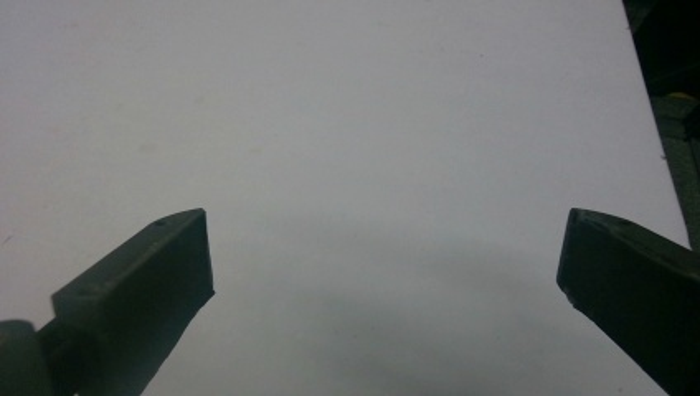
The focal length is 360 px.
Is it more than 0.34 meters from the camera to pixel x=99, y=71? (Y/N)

N

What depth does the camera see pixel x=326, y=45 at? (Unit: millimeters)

264

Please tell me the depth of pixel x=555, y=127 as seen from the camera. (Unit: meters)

0.209

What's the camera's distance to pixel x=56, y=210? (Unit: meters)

0.179

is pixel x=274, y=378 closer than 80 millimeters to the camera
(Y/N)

N

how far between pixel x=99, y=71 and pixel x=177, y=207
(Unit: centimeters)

14.7

